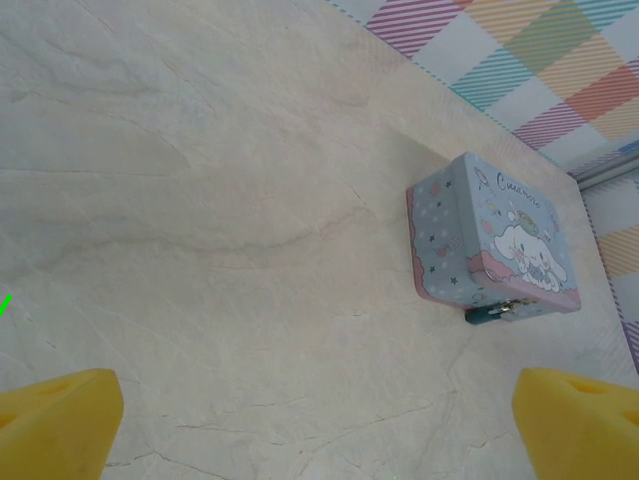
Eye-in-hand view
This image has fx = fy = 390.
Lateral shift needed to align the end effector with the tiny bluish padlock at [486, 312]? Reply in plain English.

Just about 17.1 cm right.

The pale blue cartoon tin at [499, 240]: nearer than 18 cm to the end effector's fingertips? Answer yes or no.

no

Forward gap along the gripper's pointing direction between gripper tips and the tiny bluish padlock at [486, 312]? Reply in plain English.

Roughly 24.8 cm ahead of the tips.

